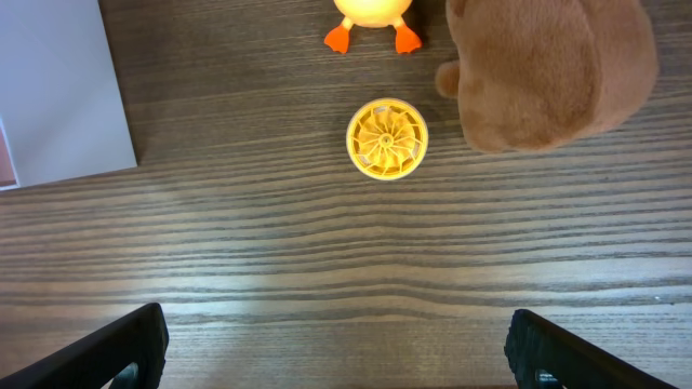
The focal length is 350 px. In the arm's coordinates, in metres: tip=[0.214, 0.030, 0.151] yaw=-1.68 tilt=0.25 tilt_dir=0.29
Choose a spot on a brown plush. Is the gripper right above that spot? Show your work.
Brown plush: at (548, 79)
Where the gripper would land: (366, 197)
Offset right in the image: about 0.084 m
Offset up in the image: about 0.073 m
Image right, in the arm's axes = (cos(yaw), sin(yaw)) = (cos(-1.68), sin(-1.68)) = (-0.109, -0.994)
Image up, in the arm's axes = (-sin(yaw), cos(yaw)) = (0.994, -0.109)
Move = offset right * image right + offset up * image up = 0.084 * (-0.109, -0.994) + 0.073 * (0.994, -0.109) = (0.063, -0.091) m
New position = tip + move = (0.214, 0.030) + (0.063, -0.091) = (0.277, -0.061) m
Distance to move = sqrt(0.063^2 + (-0.091)^2) = 0.111 m
Lined up (within 0.02 m)? 0.111 >= 0.02, so no
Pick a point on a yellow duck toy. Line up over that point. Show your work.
Yellow duck toy: at (371, 15)
Where the gripper would land: (366, 197)
Offset right in the image: about 0.003 m
Offset up in the image: about 0.113 m
Image right, in the arm's axes = (cos(yaw), sin(yaw)) = (cos(-1.68), sin(-1.68)) = (-0.109, -0.994)
Image up, in the arm's axes = (-sin(yaw), cos(yaw)) = (0.994, -0.109)
Move = offset right * image right + offset up * image up = 0.003 * (-0.109, -0.994) + 0.113 * (0.994, -0.109) = (0.112, -0.015) m
New position = tip + move = (0.214, 0.030) + (0.112, -0.015) = (0.326, 0.015) m
Distance to move = sqrt(0.112^2 + (-0.015)^2) = 0.113 m
Lined up to begin with (within 0.02 m)? 0.113 >= 0.02, so no
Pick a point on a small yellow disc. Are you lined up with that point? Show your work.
Small yellow disc: at (387, 128)
Where the gripper would land: (366, 197)
Offset right in the image: about 0.014 m
Offset up in the image: about 0.050 m
Image right, in the arm's axes = (cos(yaw), sin(yaw)) = (cos(-1.68), sin(-1.68)) = (-0.109, -0.994)
Image up, in the arm's axes = (-sin(yaw), cos(yaw)) = (0.994, -0.109)
Move = offset right * image right + offset up * image up = 0.014 * (-0.109, -0.994) + 0.050 * (0.994, -0.109) = (0.048, -0.019) m
New position = tip + move = (0.214, 0.030) + (0.048, -0.019) = (0.262, 0.011) m
Distance to move = sqrt(0.048^2 + (-0.019)^2) = 0.052 m
Lined up (within 0.02 m)? 0.052 >= 0.02, so no
